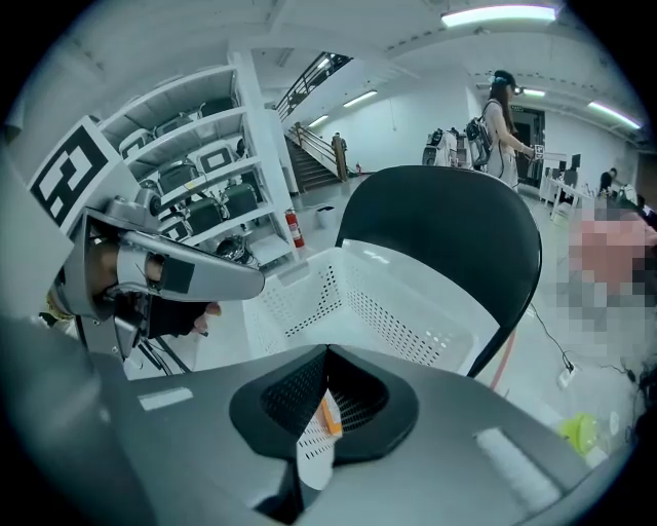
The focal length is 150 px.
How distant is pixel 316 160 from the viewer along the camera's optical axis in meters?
4.451

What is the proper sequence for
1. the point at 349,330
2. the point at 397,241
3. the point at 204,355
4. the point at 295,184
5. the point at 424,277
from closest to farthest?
the point at 424,277, the point at 397,241, the point at 349,330, the point at 204,355, the point at 295,184

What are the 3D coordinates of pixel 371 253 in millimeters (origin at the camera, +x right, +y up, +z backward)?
(107, 35, -380)

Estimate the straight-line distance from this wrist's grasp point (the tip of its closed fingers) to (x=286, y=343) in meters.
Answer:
0.359

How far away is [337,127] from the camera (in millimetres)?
4336

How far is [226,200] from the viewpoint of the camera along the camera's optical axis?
1.056m

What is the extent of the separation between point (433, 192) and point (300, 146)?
6.232 m

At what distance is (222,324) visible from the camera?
1.064 metres

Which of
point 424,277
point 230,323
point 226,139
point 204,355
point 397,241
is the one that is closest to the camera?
point 424,277

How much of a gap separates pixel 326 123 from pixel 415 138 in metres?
3.515

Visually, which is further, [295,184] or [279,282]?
[295,184]

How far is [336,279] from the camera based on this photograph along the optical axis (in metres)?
0.420

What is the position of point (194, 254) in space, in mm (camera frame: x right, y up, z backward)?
(-86, 8, -81)

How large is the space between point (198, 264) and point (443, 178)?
0.345m

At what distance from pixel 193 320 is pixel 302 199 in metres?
3.433

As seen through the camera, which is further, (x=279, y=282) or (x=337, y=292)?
(x=337, y=292)

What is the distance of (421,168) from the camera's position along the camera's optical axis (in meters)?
0.241

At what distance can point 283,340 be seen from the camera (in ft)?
1.316

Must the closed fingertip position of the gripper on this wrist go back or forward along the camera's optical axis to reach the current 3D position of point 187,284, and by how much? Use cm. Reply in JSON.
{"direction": "back", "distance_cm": 2.6}

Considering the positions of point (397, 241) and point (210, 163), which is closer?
point (397, 241)

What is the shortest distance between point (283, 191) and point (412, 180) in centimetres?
158.2

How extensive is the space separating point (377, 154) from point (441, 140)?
2483mm

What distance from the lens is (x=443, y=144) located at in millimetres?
1823

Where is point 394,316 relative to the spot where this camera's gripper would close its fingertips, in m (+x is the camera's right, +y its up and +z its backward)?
(0.139, -0.046, -0.182)

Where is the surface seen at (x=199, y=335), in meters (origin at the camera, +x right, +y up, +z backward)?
(-1.050, -0.555, -0.989)

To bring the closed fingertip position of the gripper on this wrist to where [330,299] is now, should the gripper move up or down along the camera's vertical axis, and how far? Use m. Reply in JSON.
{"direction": "down", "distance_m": 0.039}

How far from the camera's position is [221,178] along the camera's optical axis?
3.484 ft
